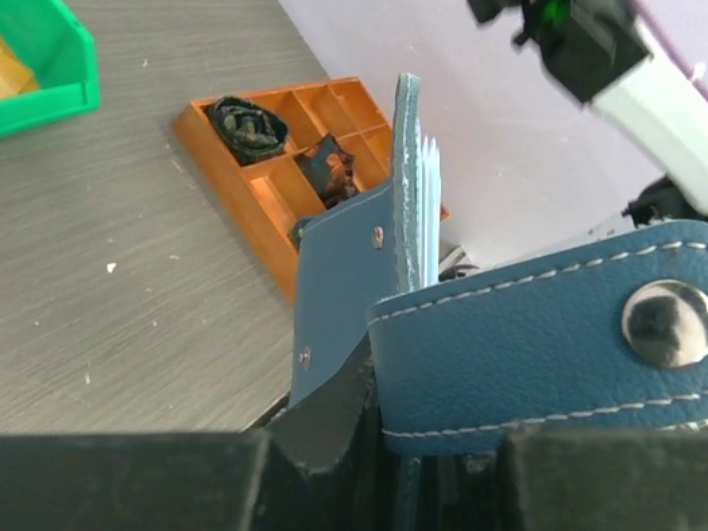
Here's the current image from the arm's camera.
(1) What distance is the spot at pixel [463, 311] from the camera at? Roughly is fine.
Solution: Looks like 8 centimeters.
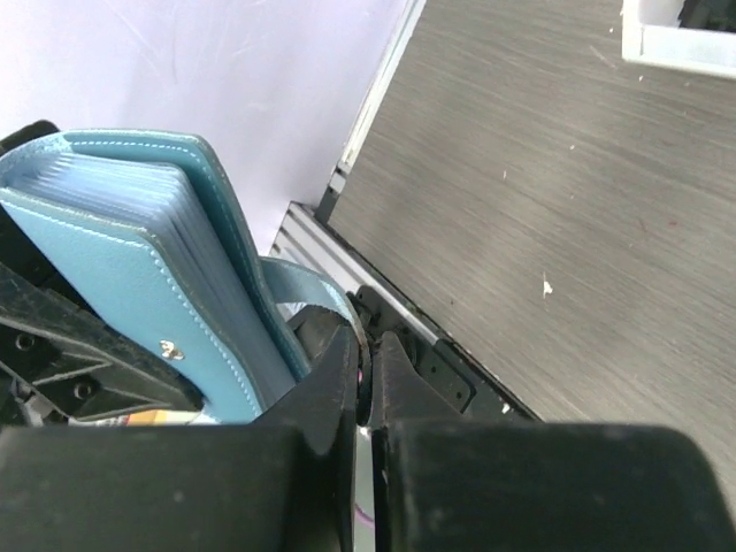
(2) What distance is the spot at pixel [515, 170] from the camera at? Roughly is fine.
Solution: Looks like 48 centimeters.
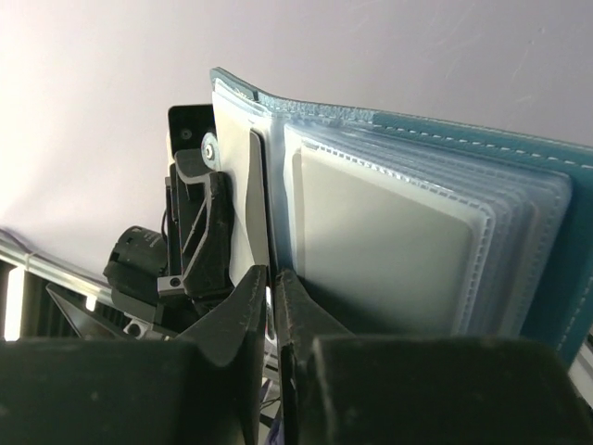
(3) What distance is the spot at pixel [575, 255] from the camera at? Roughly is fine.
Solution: Looks like 9 centimeters.
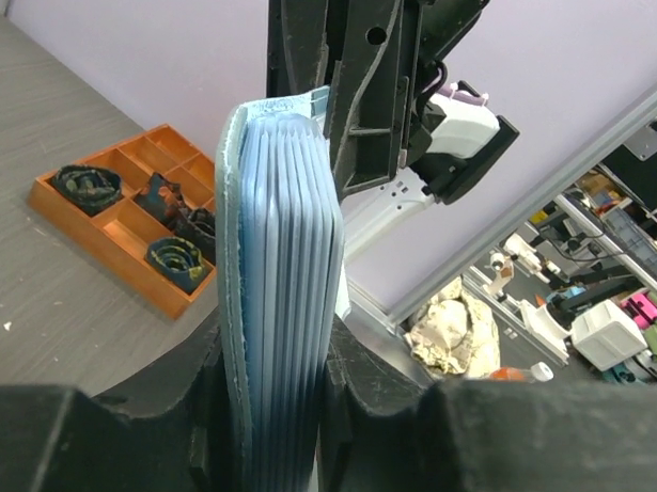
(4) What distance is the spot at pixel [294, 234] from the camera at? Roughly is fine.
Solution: Looks like 8 centimeters.
